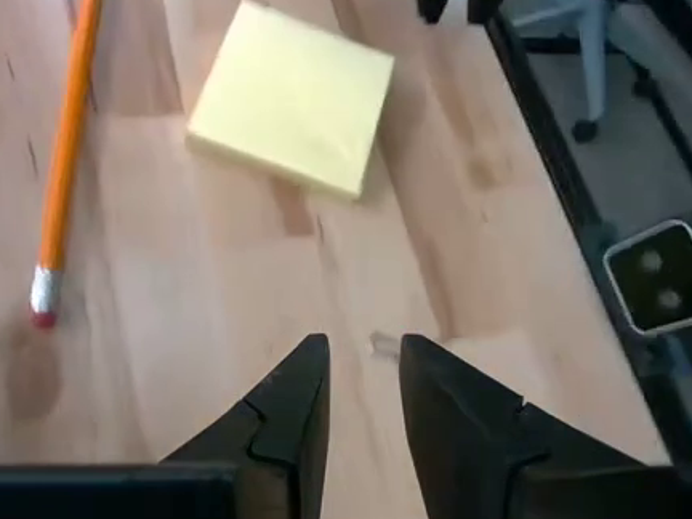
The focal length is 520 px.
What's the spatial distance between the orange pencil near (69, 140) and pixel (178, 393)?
Roughly 10.5cm.
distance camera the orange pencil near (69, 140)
Roughly 19.5cm.
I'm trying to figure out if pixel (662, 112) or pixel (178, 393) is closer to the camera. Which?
Pixel (178, 393).
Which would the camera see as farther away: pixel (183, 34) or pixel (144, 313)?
Pixel (183, 34).
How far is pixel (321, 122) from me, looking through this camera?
Roughly 23.9cm.
